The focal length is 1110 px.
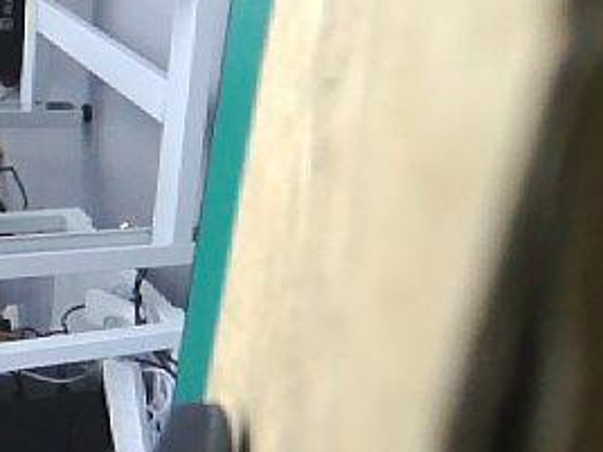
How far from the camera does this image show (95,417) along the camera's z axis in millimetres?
2574

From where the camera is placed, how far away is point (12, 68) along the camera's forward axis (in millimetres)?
3393

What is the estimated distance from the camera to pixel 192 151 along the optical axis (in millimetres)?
2438

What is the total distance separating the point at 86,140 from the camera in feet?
10.66

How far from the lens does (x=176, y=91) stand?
239.4cm

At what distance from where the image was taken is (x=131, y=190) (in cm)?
294.7

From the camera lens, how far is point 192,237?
251.2 centimetres

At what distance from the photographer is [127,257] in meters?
2.37

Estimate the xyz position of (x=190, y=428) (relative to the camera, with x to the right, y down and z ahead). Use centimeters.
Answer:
(-1.1, 2.0, 10.9)

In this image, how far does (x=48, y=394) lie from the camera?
98.57 inches
